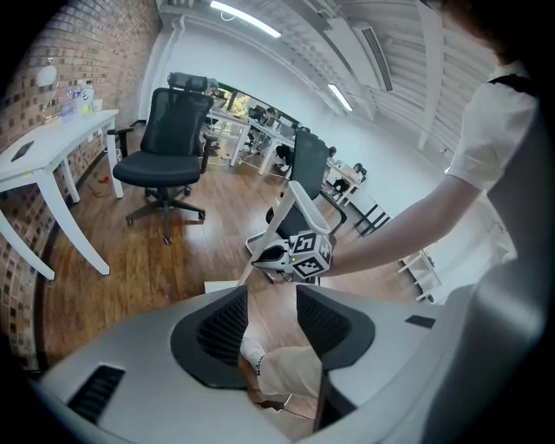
* **farther from lens, the point at (277, 165) or the point at (253, 162):** the point at (277, 165)
* **the point at (287, 162) z distance from camera:** 2.9 metres
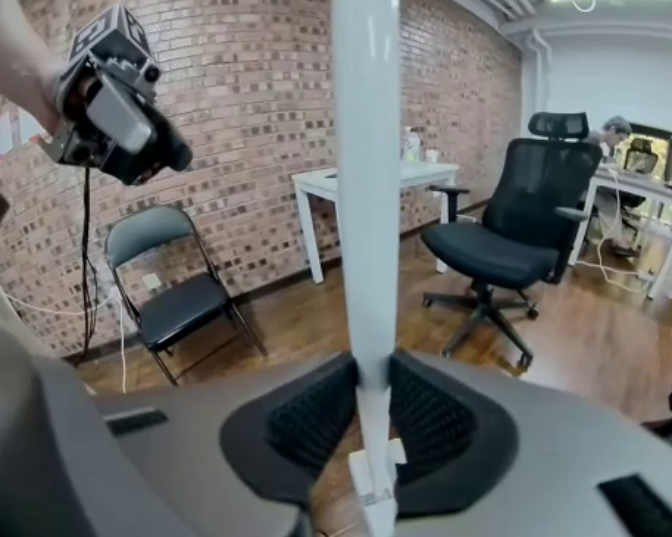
* **farther from lens, the point at (278, 59) or the point at (540, 215):** the point at (278, 59)
* **the point at (544, 327) z distance from camera:** 0.9 metres
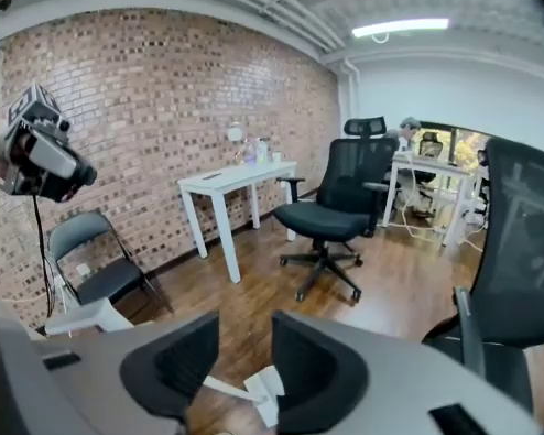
* **farther from lens, the point at (284, 98) or the point at (93, 220):** the point at (284, 98)
* **the point at (305, 223) z distance from camera:** 0.9 metres
